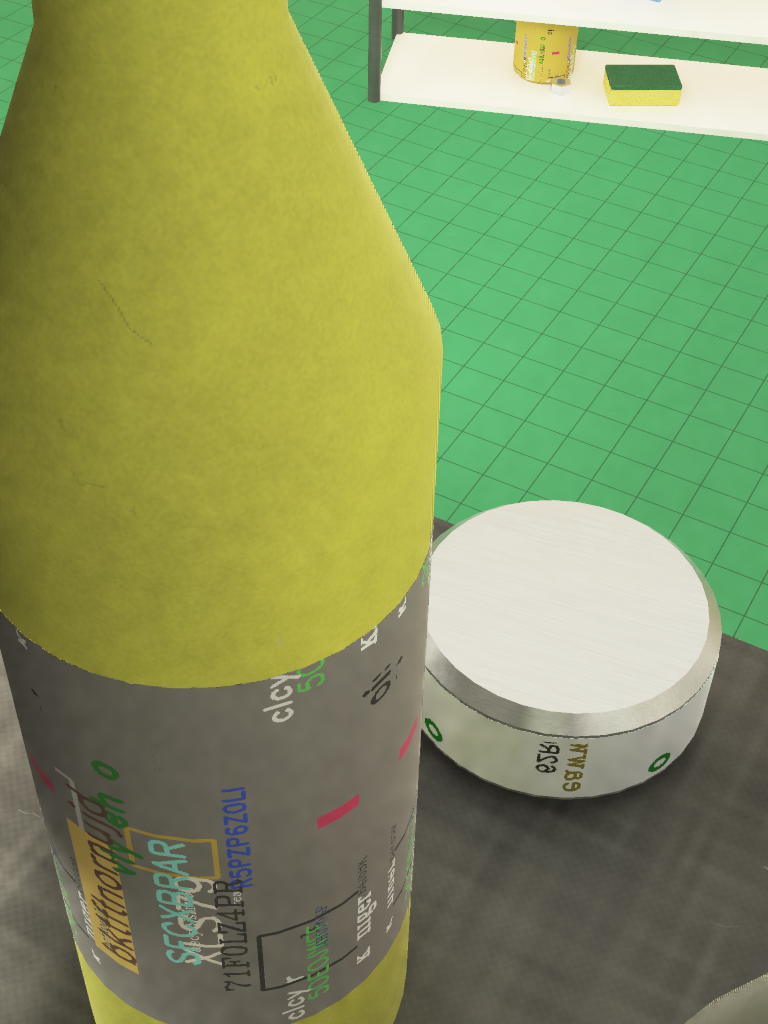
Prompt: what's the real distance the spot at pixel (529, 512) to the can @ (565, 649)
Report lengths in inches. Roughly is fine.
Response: 2 in

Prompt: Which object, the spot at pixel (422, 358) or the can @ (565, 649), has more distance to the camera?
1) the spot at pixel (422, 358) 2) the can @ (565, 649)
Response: 2

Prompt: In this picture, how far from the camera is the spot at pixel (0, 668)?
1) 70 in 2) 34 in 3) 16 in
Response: 3

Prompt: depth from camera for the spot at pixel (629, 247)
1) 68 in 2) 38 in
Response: 1

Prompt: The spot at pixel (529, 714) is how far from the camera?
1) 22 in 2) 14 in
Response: 2

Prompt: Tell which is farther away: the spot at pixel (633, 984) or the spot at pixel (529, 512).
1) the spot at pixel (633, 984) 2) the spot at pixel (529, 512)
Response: 2

